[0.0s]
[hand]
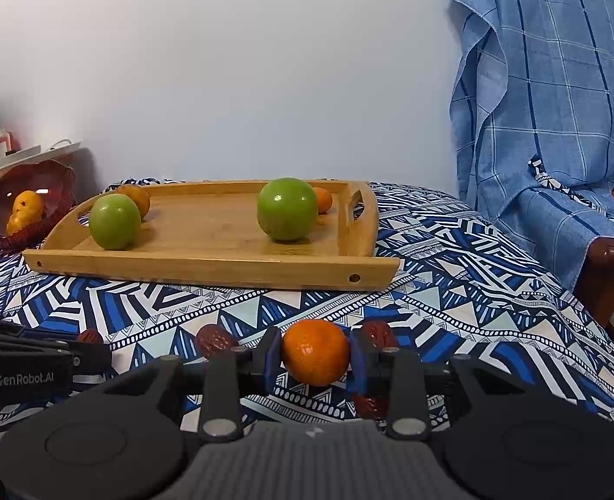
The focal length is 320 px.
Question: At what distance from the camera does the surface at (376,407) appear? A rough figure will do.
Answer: 13 cm or so.

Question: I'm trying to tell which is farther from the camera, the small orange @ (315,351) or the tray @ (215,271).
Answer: That's the tray.

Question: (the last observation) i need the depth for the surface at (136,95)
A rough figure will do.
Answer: 65 cm from the camera.

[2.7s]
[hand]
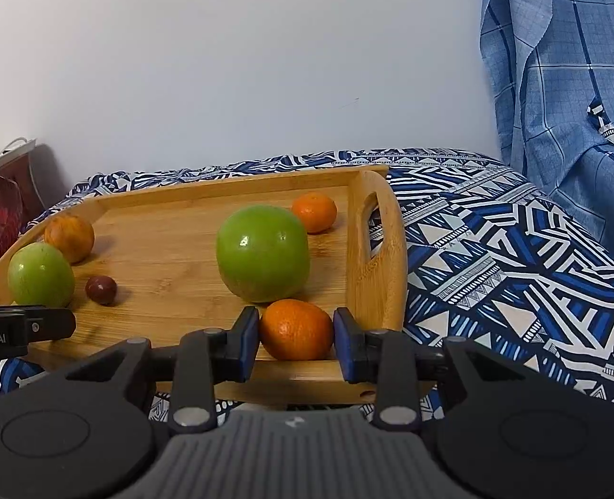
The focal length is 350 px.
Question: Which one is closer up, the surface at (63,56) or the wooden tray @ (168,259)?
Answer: Should be the wooden tray @ (168,259).

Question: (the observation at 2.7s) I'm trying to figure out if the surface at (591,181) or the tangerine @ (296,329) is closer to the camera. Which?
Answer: The tangerine @ (296,329) is nearer the lens.

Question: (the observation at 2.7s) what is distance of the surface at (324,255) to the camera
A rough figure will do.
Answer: The camera is 25 cm from the surface at (324,255).

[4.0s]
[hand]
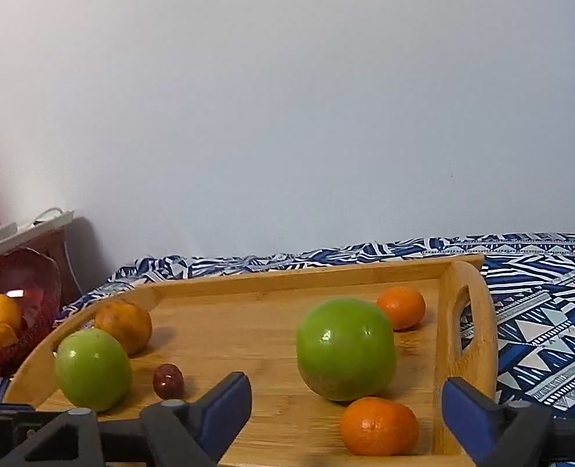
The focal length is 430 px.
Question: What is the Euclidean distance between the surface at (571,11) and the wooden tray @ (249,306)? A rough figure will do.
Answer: That's roughly 60 cm.

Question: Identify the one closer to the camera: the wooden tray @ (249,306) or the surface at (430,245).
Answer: Pretty sure it's the wooden tray @ (249,306).

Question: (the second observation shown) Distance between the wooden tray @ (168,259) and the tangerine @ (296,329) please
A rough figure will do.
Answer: About 16 cm.

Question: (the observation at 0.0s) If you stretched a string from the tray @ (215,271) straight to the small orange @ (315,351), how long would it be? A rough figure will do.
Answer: roughly 14 cm

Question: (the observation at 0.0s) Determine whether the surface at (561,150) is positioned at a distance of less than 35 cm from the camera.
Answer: no

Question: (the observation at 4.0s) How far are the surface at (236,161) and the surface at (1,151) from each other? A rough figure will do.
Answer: Around 63 cm, point to point.

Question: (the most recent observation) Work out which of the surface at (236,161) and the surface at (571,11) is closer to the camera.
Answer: The nearer one is the surface at (571,11).

